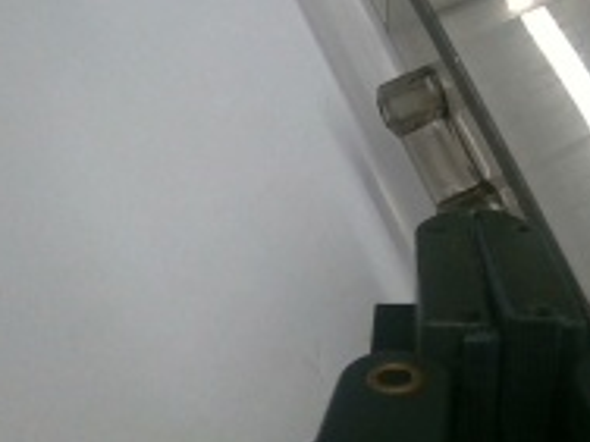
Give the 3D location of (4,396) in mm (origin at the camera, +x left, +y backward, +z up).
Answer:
(52, -134, -32)

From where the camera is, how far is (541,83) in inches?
5.58

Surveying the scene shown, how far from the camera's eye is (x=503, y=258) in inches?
3.18

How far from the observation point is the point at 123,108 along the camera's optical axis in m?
0.15

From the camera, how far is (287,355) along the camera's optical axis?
131 mm

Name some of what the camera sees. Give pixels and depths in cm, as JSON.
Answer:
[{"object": "handle", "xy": [425, 123], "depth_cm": 12.4}]

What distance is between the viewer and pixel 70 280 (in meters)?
0.14

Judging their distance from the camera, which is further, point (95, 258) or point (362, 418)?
point (95, 258)

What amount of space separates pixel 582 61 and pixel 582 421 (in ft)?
0.34

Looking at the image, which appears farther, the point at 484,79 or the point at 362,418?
the point at 484,79

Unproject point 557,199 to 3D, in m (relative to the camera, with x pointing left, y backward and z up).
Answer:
(-0.054, -0.135, 0.005)

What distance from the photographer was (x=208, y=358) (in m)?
0.13

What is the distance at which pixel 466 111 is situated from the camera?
0.388 ft

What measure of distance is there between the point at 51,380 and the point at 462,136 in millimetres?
88

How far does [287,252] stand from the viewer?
0.14m

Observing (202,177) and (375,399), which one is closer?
(375,399)

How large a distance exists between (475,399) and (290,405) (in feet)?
0.21

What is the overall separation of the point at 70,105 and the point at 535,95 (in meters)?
0.10
